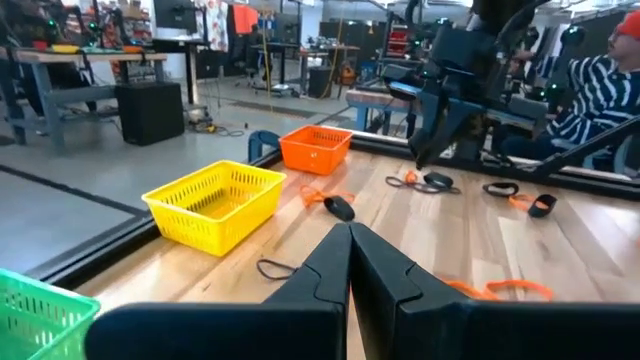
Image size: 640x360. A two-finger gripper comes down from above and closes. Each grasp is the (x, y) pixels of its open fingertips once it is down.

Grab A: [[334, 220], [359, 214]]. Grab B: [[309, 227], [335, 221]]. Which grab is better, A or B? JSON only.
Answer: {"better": "A", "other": "misses"}

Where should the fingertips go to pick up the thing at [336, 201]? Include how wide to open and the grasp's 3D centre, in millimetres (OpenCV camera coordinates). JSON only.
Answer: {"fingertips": [[328, 219], [355, 207]], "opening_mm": 60, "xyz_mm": [30, 44, 477]}

